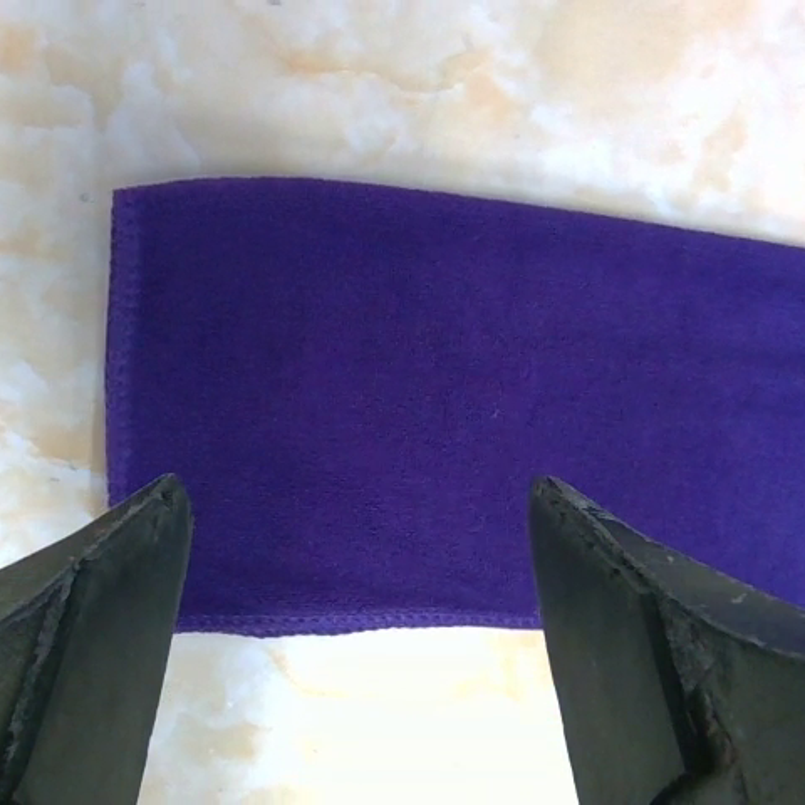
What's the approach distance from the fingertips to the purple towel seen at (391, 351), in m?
I'd say 0.080 metres.
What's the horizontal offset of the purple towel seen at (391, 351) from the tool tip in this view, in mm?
About 11 millimetres to the right.
